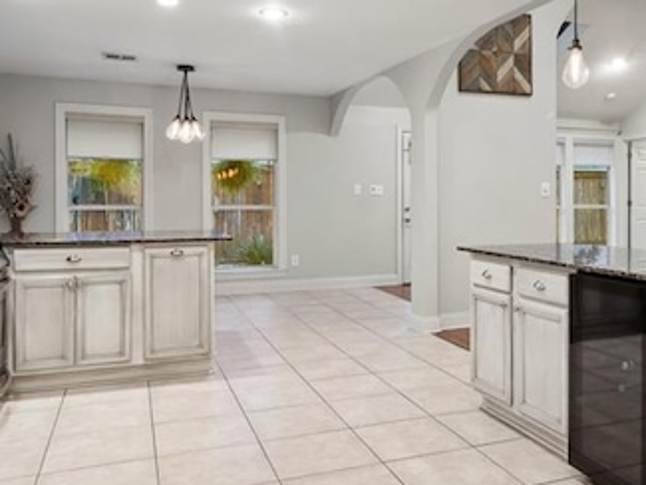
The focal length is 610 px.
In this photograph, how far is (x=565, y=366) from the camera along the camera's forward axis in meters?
2.62

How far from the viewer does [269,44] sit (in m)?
5.08

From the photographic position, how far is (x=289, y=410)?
3540 mm

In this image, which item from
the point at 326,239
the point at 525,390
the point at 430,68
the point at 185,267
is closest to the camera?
the point at 525,390

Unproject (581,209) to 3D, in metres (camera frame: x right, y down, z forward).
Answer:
(3.74, -0.47, 8.47)

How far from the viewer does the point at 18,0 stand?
4.08m

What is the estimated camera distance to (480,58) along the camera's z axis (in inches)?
210

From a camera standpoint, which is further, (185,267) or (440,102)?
(440,102)

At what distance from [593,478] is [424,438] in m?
0.85

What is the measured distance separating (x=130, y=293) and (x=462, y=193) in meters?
2.86

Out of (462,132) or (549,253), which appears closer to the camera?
(549,253)

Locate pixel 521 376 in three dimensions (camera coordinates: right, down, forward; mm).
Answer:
(977, 655, 2944)

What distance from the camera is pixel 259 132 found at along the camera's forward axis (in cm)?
750

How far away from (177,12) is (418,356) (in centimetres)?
295

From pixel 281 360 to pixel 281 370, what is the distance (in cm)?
25

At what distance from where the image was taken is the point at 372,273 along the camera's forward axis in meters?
7.92

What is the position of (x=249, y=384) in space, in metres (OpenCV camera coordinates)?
(-0.45, 0.90, 4.07)

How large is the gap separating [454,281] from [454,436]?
2.51 meters

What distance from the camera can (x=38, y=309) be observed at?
3.98m

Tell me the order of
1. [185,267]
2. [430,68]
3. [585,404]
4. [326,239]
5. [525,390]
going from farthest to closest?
1. [326,239]
2. [430,68]
3. [185,267]
4. [525,390]
5. [585,404]

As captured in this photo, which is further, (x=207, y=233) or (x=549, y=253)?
(x=207, y=233)

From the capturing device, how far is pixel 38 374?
404 centimetres

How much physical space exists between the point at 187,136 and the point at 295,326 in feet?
6.44
